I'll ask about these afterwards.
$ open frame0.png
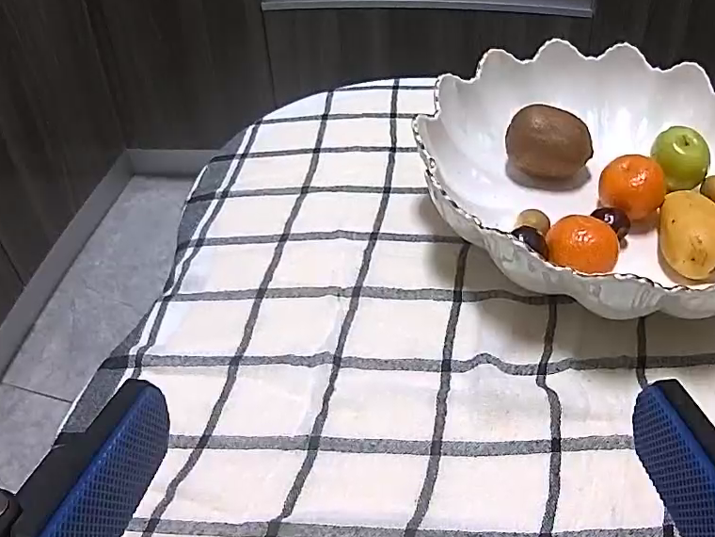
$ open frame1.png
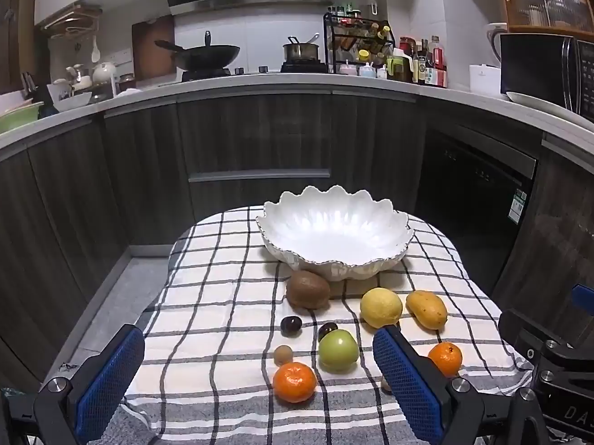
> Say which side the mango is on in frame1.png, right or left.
Right.
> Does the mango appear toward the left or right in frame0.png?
Right.
